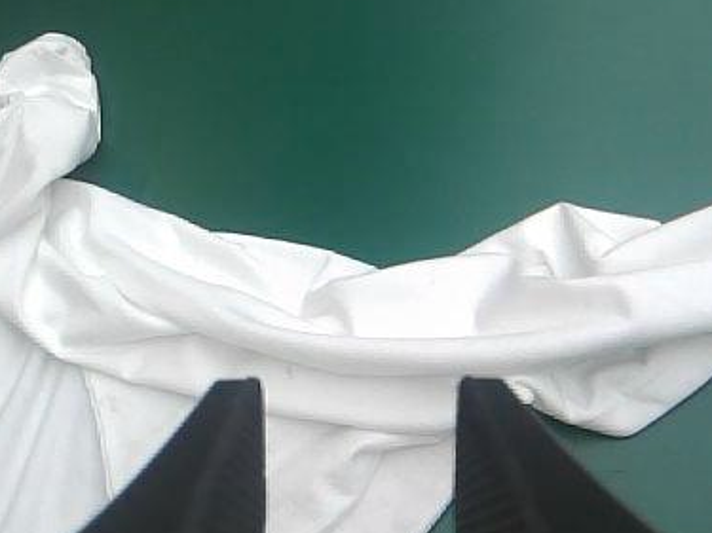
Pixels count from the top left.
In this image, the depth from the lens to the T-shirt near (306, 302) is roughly 50.8 cm.
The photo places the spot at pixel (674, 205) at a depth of 50.1 cm.
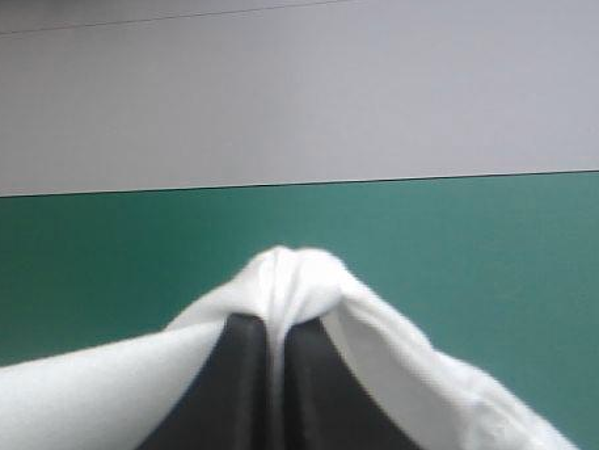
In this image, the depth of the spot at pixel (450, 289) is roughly 65.6 cm.
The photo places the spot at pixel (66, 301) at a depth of 69.0 cm.
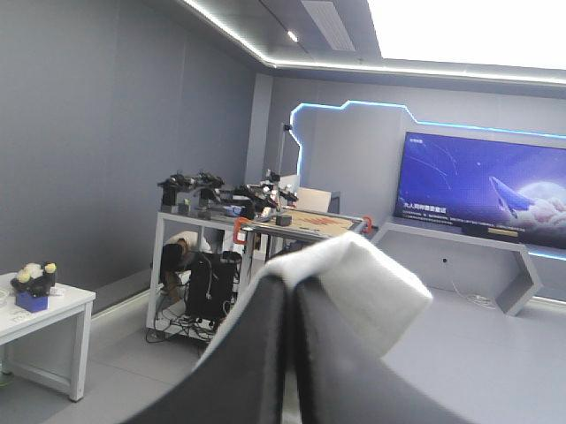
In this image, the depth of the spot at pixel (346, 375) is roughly 7.2 cm.
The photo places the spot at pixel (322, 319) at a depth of 9.2 cm.
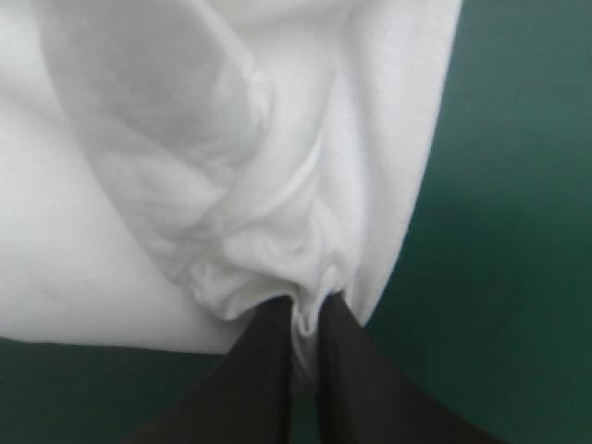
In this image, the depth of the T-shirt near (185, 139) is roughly 10.6 cm.
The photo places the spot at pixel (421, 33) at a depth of 10.3 cm.
